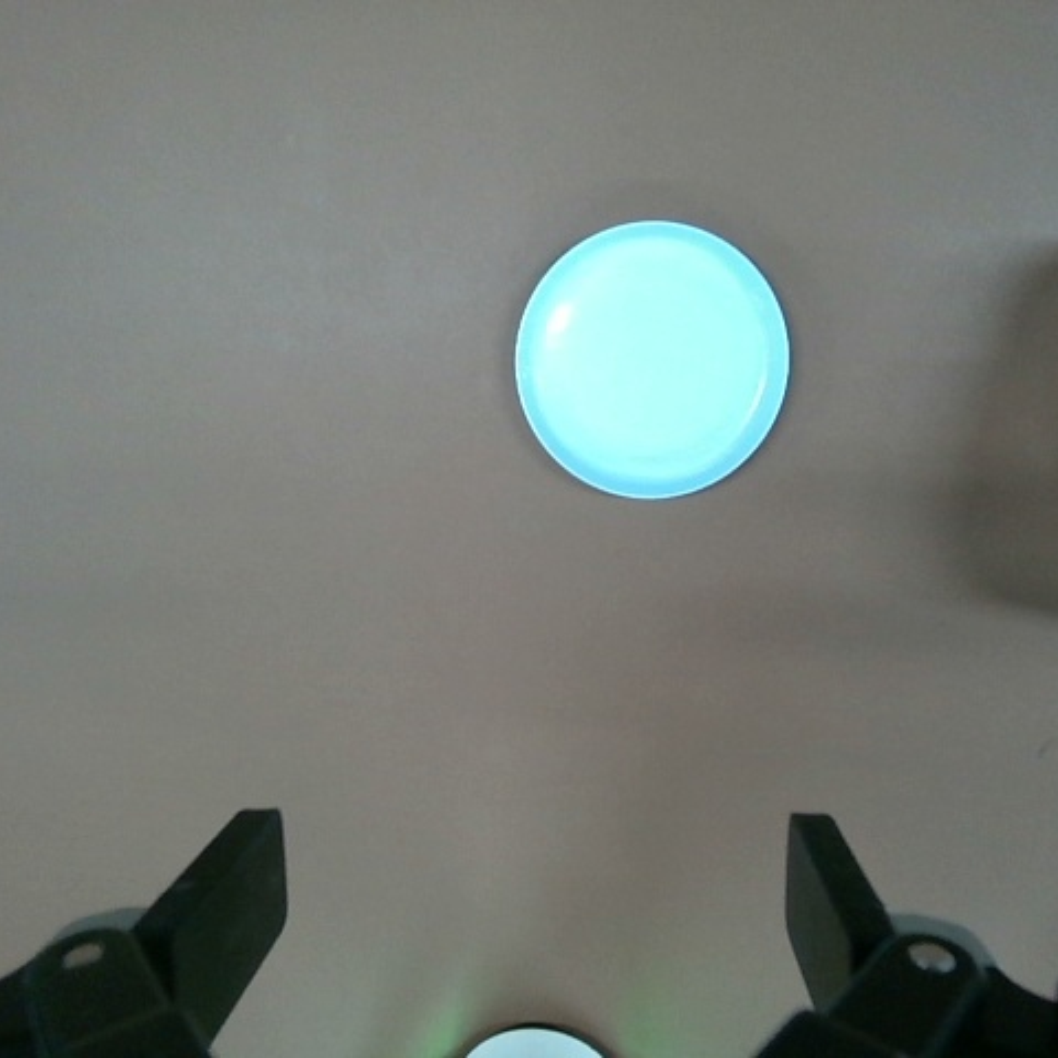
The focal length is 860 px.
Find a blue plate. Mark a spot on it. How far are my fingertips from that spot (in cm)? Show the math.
Where the fingertips would meet: pixel (535, 861), depth ≈ 16.4 cm
Blue plate: pixel (653, 336), depth ≈ 59.0 cm
Ahead = object depth − fingertip depth = 59.0 − 16.4 = 42.6 cm
Right of the fingertips ≈ 5.5 cm
Down from the fingertips ≈ -20.2 cm
Distance = √(ahead² + right² + down²) = √(42.6² + 5.5² + (-20.2)²) = 47.5 cm
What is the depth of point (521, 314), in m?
0.599
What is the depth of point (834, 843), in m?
0.138
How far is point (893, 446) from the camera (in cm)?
60.1
